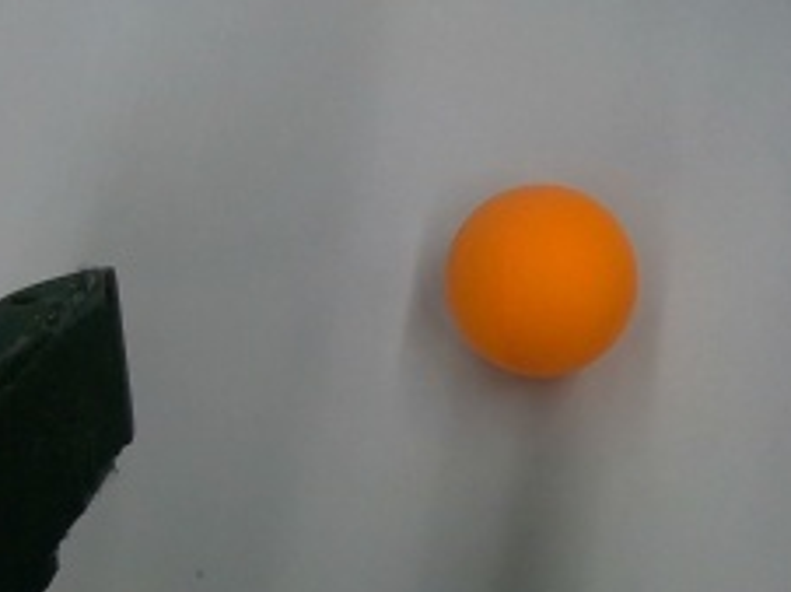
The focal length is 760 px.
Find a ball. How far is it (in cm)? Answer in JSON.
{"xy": [540, 281], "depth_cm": 14.6}
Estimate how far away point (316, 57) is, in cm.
20.7
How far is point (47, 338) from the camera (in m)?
0.072
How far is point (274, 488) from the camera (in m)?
0.178
